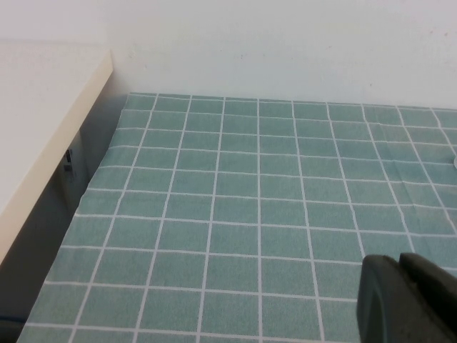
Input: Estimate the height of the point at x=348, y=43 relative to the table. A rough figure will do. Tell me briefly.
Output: Relative to the table, the height of the point at x=348, y=43 is 9 cm.
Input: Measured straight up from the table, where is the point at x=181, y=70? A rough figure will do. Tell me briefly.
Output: The point at x=181, y=70 is 4 cm above the table.
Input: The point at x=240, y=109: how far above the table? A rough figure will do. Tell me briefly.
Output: Relative to the table, the height of the point at x=240, y=109 is 0 cm.
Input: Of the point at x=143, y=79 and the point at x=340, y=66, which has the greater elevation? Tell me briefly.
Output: Of the point at x=143, y=79 and the point at x=340, y=66, the point at x=340, y=66 is higher.
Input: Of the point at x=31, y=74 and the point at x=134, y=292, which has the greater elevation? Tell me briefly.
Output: The one that's higher is the point at x=31, y=74.
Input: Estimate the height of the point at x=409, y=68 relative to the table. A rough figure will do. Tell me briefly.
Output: The point at x=409, y=68 is 6 cm above the table.
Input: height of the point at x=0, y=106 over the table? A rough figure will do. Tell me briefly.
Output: Relative to the table, the height of the point at x=0, y=106 is 6 cm.
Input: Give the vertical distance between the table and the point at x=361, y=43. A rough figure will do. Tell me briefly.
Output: Measured up from the table, the point at x=361, y=43 is at 9 cm.
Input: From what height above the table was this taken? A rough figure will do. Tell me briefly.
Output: The lens's height over the table is 31 cm.
